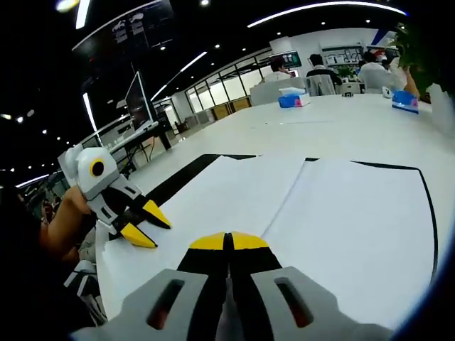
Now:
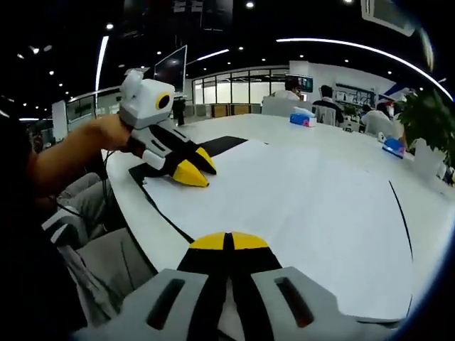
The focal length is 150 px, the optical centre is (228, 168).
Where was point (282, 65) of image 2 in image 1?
[264, 48]
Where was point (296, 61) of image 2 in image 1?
[276, 40]
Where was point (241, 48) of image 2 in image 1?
[217, 46]
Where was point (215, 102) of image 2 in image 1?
[214, 105]
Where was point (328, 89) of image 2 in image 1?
[317, 56]
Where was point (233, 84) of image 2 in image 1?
[225, 82]
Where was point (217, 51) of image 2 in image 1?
[196, 57]
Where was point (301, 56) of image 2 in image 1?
[279, 33]
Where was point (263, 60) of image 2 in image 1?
[244, 49]
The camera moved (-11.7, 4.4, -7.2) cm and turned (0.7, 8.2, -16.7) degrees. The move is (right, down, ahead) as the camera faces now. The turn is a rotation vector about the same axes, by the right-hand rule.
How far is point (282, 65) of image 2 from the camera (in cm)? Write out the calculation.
Same point in image 1: (264, 48)
Lens distortion: too large to triangulate
Depth ≈ 440.5 cm
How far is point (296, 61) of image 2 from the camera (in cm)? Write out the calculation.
Same point in image 1: (276, 40)
Lens distortion: too large to triangulate
Depth ≈ 378.2 cm
